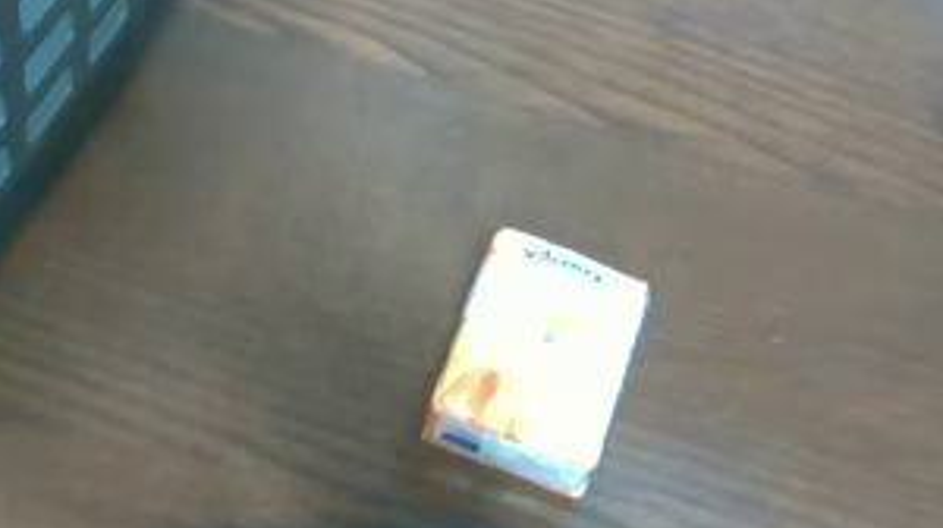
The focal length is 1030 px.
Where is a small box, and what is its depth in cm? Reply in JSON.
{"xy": [532, 378], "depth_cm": 30.6}
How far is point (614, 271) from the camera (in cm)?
33.2
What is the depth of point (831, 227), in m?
0.395
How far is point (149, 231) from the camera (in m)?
0.336
